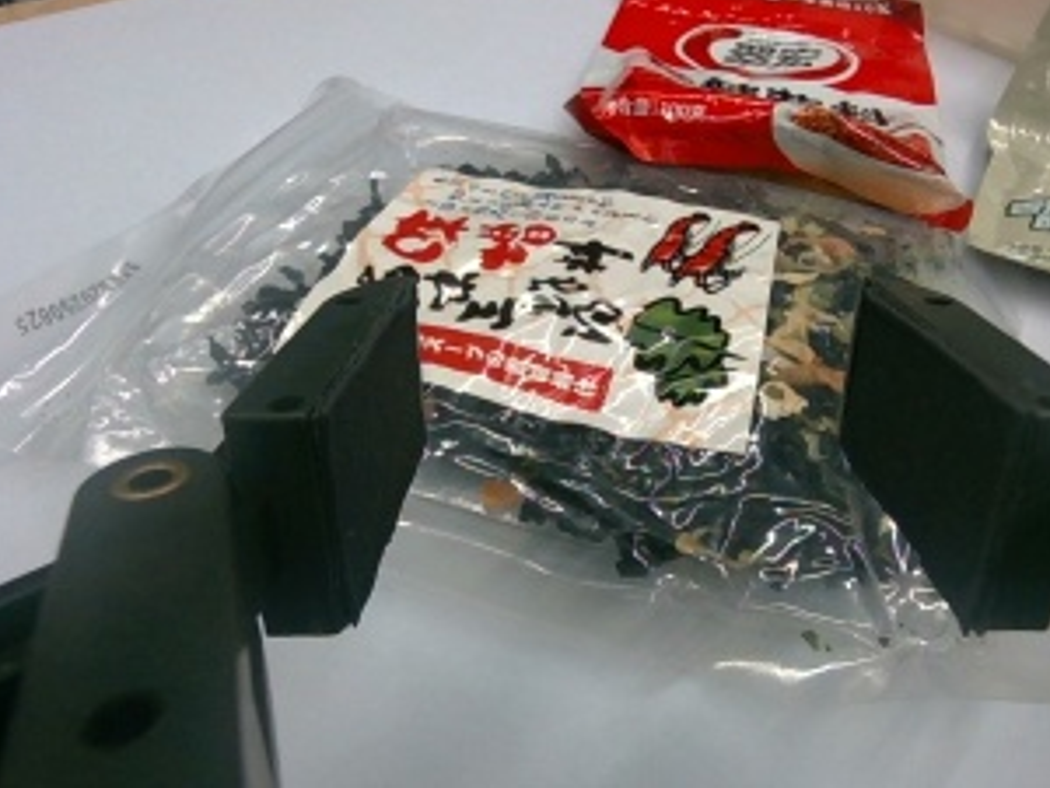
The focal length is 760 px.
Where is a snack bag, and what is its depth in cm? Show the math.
Position in the image: (761, 50)
Endpoints: (603, 41), (934, 115)
Apparent size = sqrt((934 - 603)**2 + (115 - 41)**2) = 339 px
Physical size ~ 15.6 cm
Depth = focal length * physical size / apparent size = 760 * 15.6 / 339 = 35.0 cm
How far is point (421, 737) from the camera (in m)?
0.149
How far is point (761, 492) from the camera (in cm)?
16.9
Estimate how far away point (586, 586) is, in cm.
17.2
